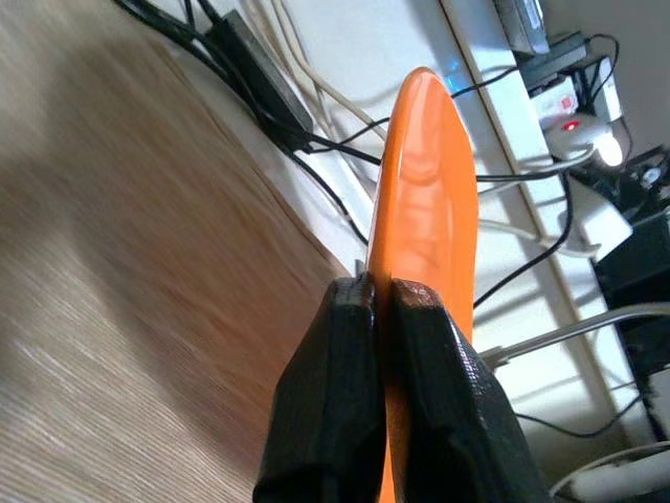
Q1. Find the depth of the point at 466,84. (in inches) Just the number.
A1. 17.6

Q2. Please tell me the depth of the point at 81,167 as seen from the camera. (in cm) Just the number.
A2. 16.7

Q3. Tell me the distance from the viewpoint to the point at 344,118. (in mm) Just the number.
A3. 461

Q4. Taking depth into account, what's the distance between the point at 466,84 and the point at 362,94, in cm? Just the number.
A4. 11.1

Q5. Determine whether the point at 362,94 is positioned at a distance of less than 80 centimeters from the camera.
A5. Yes.

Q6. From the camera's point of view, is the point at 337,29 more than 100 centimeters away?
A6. No.

